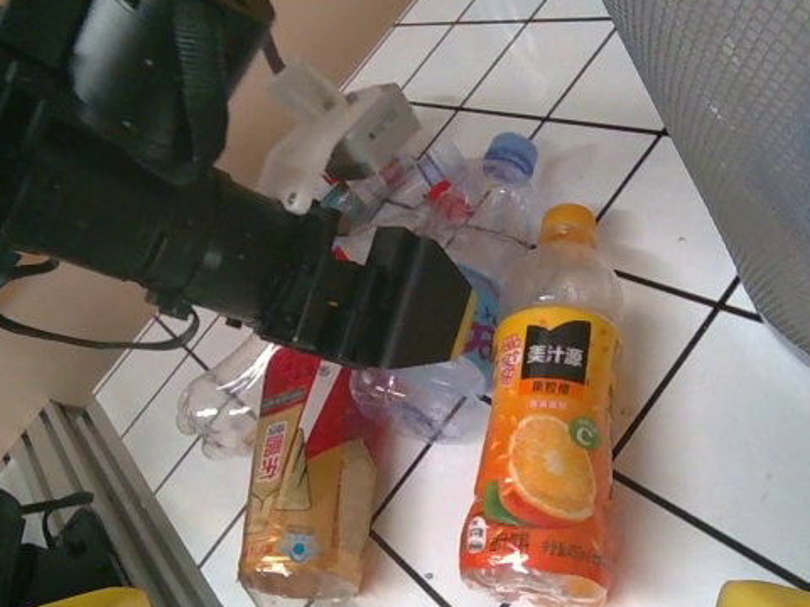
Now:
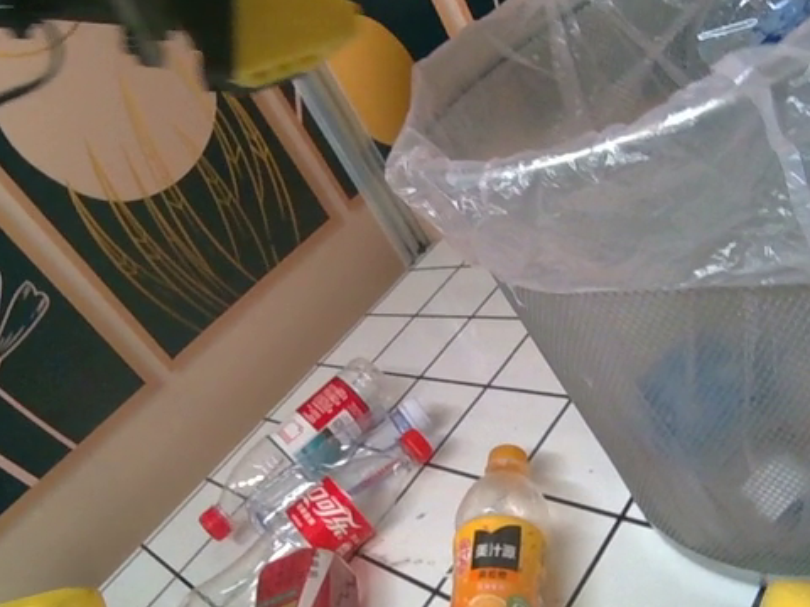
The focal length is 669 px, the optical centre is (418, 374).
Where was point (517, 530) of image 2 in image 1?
[585, 327]
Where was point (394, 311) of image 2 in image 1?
[428, 18]
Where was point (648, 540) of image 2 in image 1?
[755, 339]
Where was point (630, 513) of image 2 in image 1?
[732, 300]
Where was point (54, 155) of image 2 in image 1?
out of view
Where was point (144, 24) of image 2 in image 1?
out of view
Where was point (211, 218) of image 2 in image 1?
out of view
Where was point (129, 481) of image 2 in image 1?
hidden
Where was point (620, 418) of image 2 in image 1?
[762, 178]
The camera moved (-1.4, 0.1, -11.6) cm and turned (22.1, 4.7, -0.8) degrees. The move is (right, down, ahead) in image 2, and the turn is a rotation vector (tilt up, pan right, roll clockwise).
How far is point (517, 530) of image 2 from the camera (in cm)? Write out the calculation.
In image 1: (585, 327)
Lens distortion: small
Corrected for the turn = (585, 327) rotated by (-22.1, -4.7, 0.8) degrees = (533, 593)
Disparity in y = 593 - 530 = 63 px
Pixels from centre = 593 - 374 = 219 px
Depth = (focal length · move down - pixels from centre · move ahead) / disparity = (669 · 0.1 - 219 · (-11.6)) / 63 = (66.9 - (-2540.4)) / 63 = 2607.3 / 63 = 41.4 cm
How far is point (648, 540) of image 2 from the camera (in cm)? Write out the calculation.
In image 1: (755, 339)
Lens distortion: small
Corrected for the turn = (755, 339) rotated by (-22.1, -4.7, 0.8) degrees = (704, 607)
Disparity in y = 607 - 540 = 67 px
Pixels from centre = 607 - 374 = 233 px
Depth = (focal length · move down - pixels from centre · move ahead) / disparity = (669 · 0.1 - 233 · (-11.6)) / 67 = (66.9 - (-2702.8)) / 67 = 2769.7 / 67 = 41.3 cm
